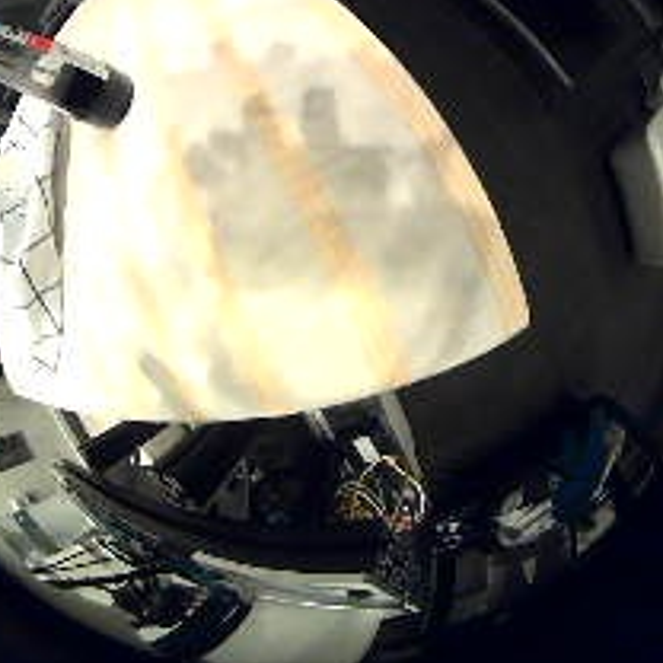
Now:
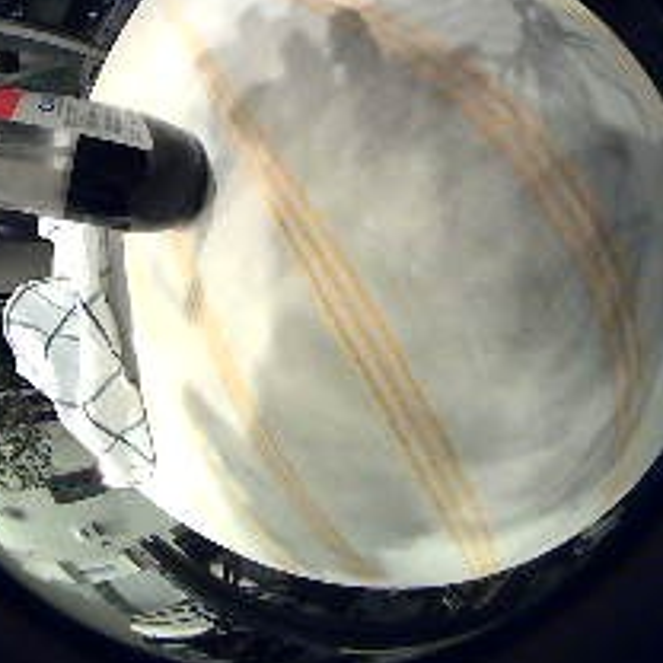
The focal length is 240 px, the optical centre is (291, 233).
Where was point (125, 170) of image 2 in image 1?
[90, 90]
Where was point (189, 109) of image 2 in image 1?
[127, 68]
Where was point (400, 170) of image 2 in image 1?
[195, 96]
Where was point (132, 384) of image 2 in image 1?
[56, 248]
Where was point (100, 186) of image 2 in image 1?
[78, 95]
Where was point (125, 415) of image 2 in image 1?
[47, 276]
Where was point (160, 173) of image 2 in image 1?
[105, 95]
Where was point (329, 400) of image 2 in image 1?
[155, 197]
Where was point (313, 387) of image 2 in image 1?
[150, 192]
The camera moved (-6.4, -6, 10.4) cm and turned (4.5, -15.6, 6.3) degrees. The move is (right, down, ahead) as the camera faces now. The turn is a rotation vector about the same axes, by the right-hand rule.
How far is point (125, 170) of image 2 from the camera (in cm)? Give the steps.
In image 1: (90, 90)
Lens distortion: too large to triangulate
Estimated depth ≈ 7.4 cm
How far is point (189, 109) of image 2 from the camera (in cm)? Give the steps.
In image 1: (127, 68)
Lens distortion: too large to triangulate
Estimated depth ≈ 12.9 cm
